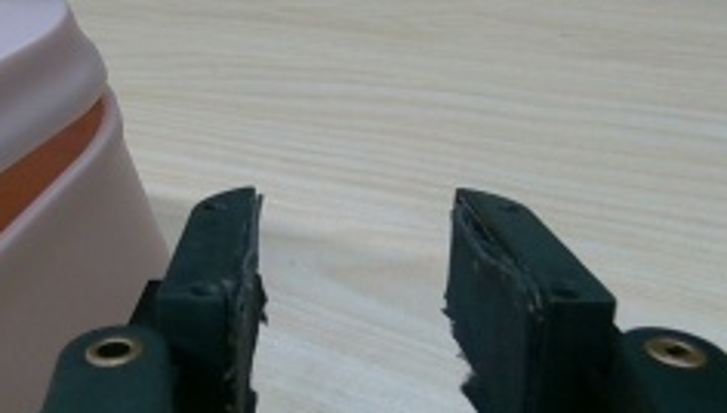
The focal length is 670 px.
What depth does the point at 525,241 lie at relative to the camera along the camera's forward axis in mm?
88

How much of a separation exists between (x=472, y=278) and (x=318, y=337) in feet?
0.512

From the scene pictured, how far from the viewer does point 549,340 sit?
0.075m

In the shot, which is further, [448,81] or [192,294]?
[448,81]

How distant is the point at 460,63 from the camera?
35.7cm

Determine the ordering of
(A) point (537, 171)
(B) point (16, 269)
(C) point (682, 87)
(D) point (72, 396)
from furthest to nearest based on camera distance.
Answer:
1. (C) point (682, 87)
2. (A) point (537, 171)
3. (B) point (16, 269)
4. (D) point (72, 396)

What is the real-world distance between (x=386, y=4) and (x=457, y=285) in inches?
13.23

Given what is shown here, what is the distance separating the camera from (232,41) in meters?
0.398

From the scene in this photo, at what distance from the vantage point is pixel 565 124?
1.023 ft

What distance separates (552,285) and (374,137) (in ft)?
0.810

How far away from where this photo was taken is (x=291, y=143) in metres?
0.323

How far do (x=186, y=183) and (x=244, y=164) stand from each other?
1.14 inches

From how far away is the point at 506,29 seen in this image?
374 millimetres

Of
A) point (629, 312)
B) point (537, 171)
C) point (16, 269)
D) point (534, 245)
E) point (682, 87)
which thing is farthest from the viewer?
point (682, 87)

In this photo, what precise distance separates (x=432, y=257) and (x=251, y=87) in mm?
155

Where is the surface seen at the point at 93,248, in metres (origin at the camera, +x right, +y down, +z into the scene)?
(-0.059, 0.009, 0.142)

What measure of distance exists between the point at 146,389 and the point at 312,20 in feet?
1.204

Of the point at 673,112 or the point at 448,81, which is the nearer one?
the point at 673,112

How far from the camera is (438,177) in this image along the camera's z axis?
296 millimetres

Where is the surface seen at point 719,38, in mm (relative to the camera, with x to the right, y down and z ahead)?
(175, -83, 347)

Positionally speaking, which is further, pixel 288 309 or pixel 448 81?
pixel 448 81

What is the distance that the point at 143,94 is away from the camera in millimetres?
367

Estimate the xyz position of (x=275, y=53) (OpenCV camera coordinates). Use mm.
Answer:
(-51, -88, 382)
